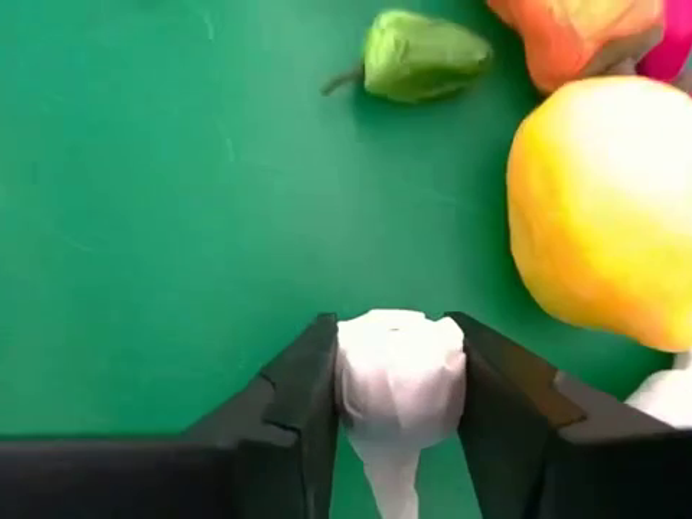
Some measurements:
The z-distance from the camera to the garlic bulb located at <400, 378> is 8.6 cm.
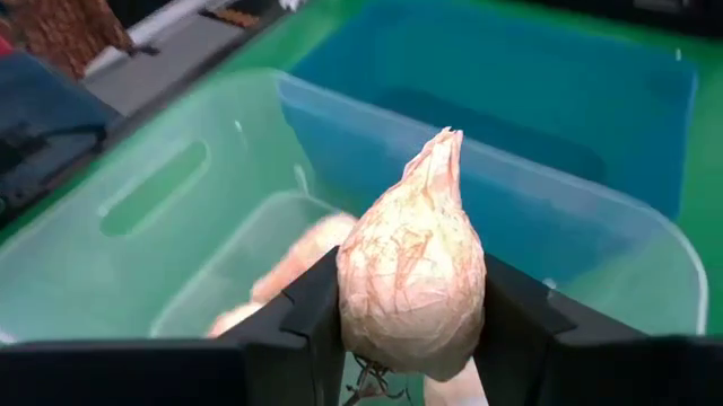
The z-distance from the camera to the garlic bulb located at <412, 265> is 7.7 cm.
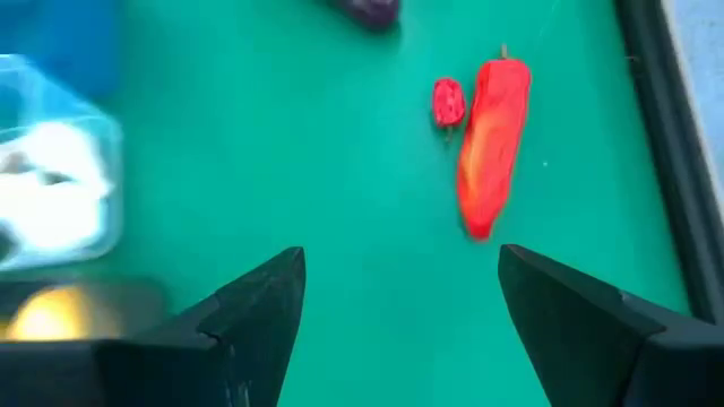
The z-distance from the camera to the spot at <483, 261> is 28.0 cm.
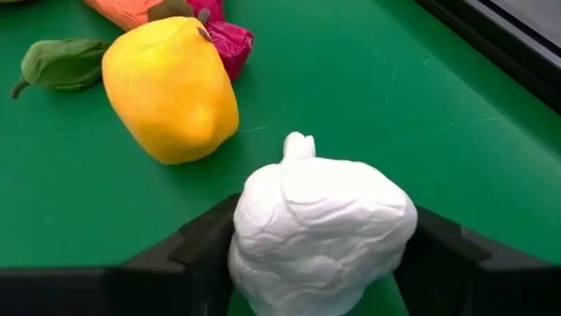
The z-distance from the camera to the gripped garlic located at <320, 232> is 7.3 cm.
